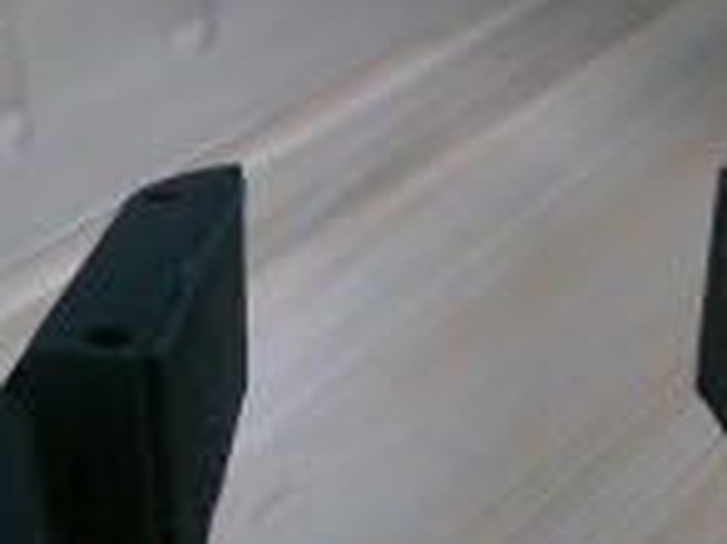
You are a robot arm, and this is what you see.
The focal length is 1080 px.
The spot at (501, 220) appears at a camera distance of 21.8cm.
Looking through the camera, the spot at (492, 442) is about 18.7cm away.
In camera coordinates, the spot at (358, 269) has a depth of 21.0cm.
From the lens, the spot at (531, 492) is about 18.1cm away.
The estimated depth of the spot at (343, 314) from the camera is 20.4cm.
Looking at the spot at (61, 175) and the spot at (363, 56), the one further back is the spot at (363, 56).
